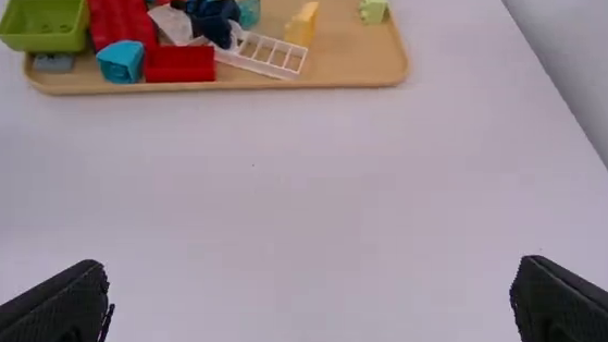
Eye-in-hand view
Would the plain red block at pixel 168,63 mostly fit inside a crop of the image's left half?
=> Yes
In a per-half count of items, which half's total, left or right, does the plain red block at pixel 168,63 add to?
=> Left
